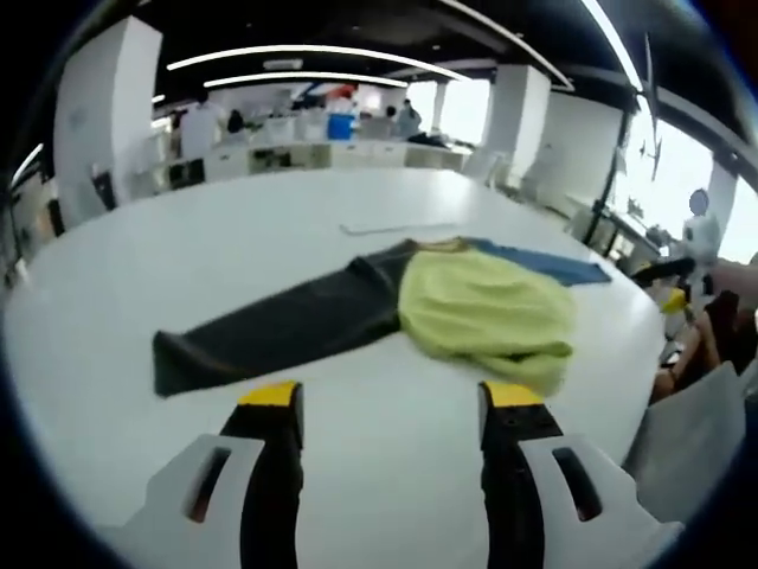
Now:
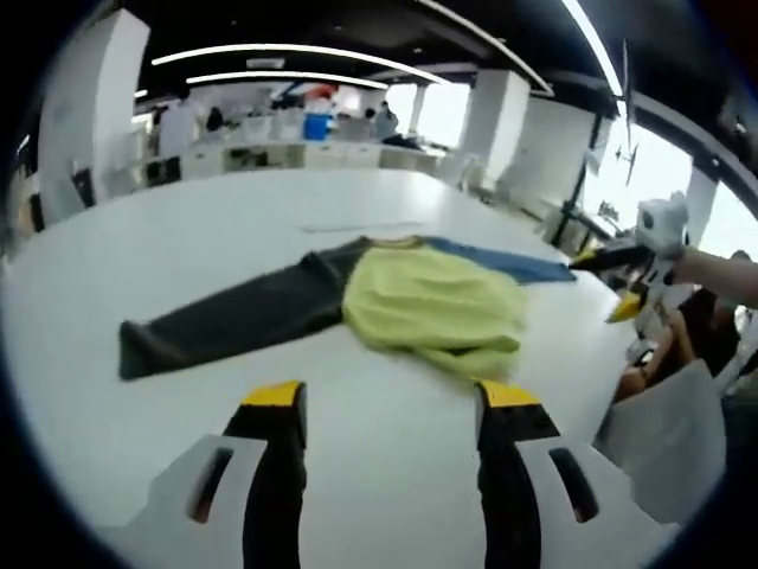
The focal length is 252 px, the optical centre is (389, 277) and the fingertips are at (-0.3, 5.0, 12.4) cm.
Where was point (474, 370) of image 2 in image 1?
[531, 375]
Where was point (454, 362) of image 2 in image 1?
[512, 368]
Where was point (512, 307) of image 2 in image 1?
[563, 311]
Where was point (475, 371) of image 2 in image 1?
[532, 377]
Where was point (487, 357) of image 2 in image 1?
[544, 362]
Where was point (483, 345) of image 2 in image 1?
[539, 350]
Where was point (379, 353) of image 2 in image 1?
[441, 362]
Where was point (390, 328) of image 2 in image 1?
[452, 336]
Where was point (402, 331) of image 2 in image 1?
[465, 338]
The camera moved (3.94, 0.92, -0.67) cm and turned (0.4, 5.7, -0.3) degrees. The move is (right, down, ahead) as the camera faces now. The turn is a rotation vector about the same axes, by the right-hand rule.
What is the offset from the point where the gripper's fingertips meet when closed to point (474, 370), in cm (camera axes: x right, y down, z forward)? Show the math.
Match in image 1: (531, 375)
Lens distortion: too large to triangulate
Depth by eye ≈ 23.7 cm
Right of the camera ≈ 8.8 cm
Down from the camera ≈ 9.5 cm
Offset = (right, down, depth) - fingertips = (8.8, 9.5, 23.7) - (-0.3, 5.0, 12.4) = (9.1, 4.5, 11.3) cm
Between the fingers? no
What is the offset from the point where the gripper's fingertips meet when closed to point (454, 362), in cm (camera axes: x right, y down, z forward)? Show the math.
Match in image 1: (512, 368)
Lens distortion: too large to triangulate
Depth by eye ≈ 24.7 cm
Right of the camera ≈ 6.8 cm
Down from the camera ≈ 8.8 cm
Offset = (right, down, depth) - fingertips = (6.8, 8.8, 24.7) - (-0.3, 5.0, 12.4) = (7.1, 3.8, 12.3) cm
Between the fingers? no
